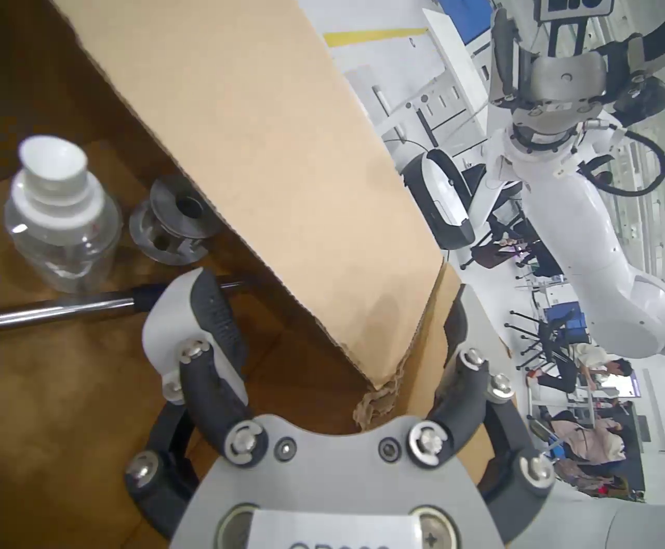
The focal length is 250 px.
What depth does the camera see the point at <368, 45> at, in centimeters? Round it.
214
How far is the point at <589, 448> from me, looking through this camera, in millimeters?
2590
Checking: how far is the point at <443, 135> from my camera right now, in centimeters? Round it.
261
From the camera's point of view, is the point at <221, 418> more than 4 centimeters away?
Yes.
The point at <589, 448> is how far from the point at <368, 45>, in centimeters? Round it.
496
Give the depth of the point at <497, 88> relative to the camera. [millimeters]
178
